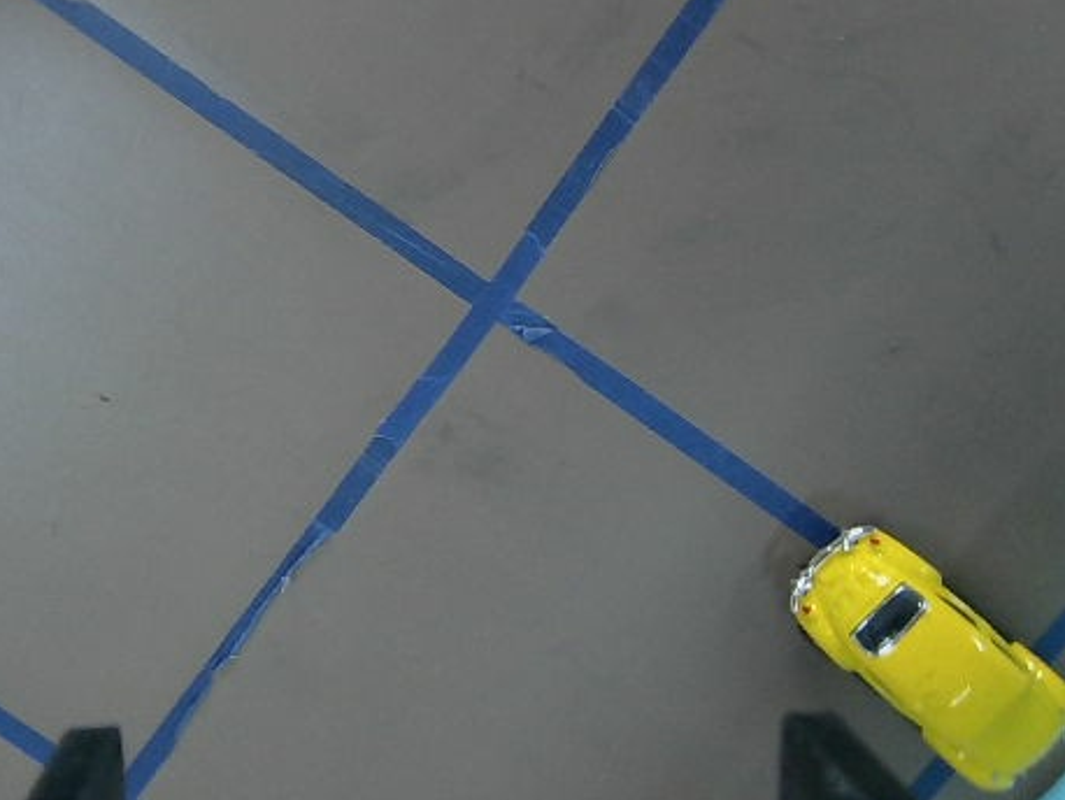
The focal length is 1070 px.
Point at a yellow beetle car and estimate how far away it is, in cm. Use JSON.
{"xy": [880, 610], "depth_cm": 36.0}
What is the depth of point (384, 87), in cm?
37.1
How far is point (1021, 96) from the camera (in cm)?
36.0
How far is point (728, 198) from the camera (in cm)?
37.1
